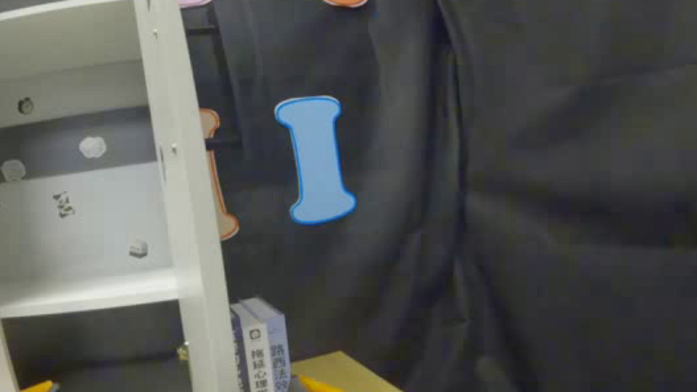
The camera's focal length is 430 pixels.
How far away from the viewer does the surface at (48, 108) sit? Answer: Around 63.6 cm
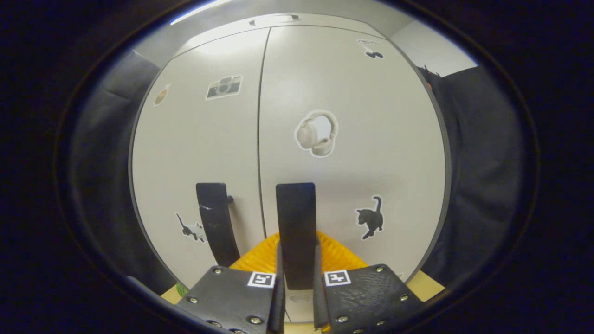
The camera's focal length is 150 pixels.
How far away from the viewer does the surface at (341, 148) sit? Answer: Around 14.7 cm
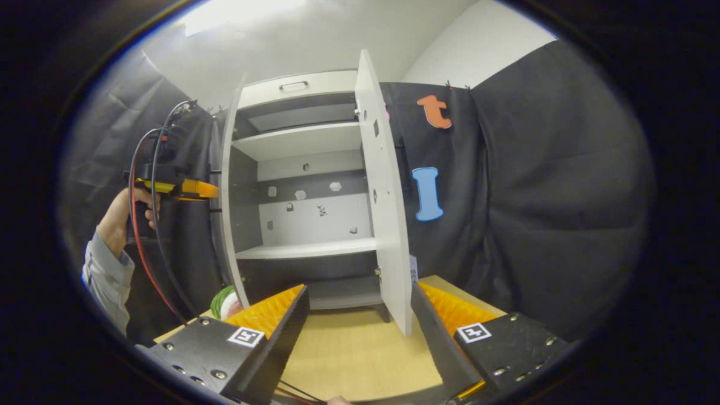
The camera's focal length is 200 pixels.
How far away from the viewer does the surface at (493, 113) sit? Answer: Around 85.8 cm
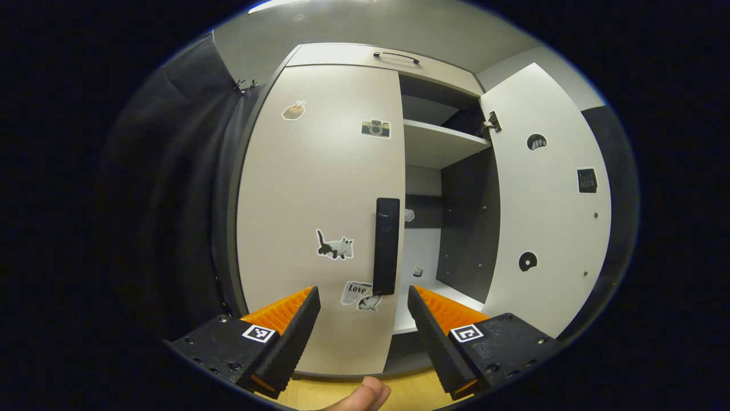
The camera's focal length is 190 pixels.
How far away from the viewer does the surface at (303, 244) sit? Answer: Around 23.0 cm
